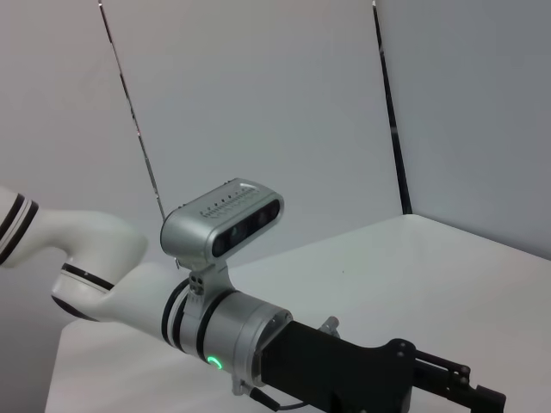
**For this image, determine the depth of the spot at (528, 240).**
Approx. 27.2 inches.

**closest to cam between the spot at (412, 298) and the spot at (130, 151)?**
The spot at (412, 298).

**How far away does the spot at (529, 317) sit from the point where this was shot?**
Approx. 21.1 inches.

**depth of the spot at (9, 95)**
Approx. 27.5 inches.

